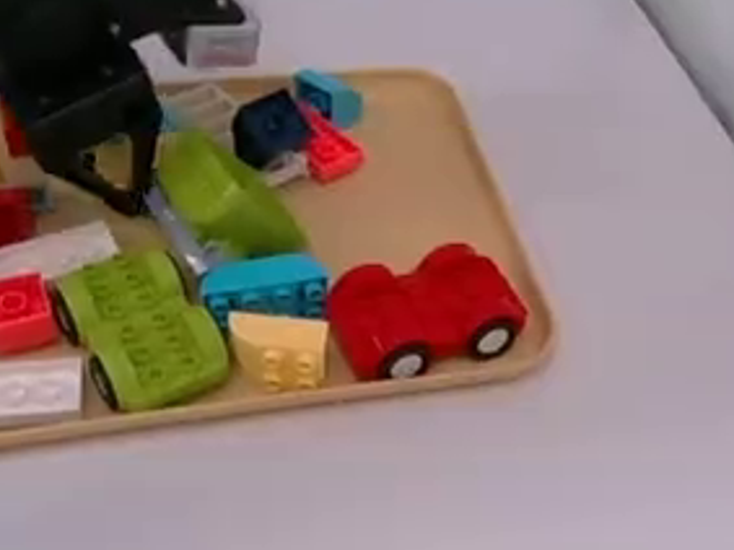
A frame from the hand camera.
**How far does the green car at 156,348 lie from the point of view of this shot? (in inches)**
18.9 in

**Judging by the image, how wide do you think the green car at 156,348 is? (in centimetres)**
5.4 cm

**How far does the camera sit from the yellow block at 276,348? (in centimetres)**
47.7 cm

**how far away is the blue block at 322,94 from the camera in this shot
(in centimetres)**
61.9 cm

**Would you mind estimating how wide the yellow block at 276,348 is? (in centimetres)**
4.4 cm

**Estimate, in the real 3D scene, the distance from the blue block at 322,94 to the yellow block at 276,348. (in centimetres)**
21.4 cm

